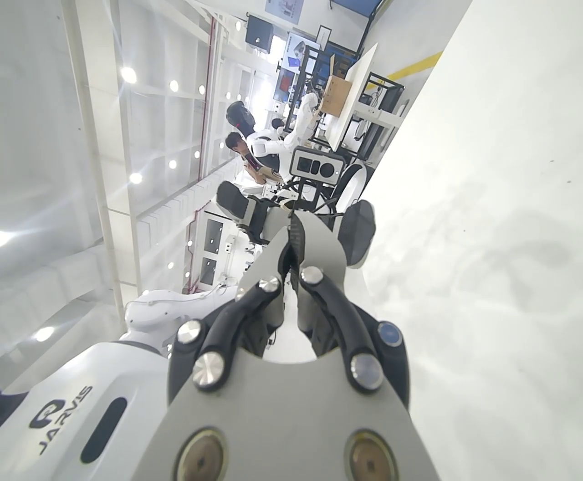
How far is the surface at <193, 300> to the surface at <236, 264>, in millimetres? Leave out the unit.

5366

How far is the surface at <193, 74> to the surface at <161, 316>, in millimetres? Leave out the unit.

5676

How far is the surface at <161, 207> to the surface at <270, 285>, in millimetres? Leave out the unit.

5377

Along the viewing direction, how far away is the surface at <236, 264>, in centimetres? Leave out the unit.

572.0

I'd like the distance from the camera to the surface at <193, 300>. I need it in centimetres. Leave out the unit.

57.7

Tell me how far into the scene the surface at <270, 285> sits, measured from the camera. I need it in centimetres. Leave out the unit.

8.4

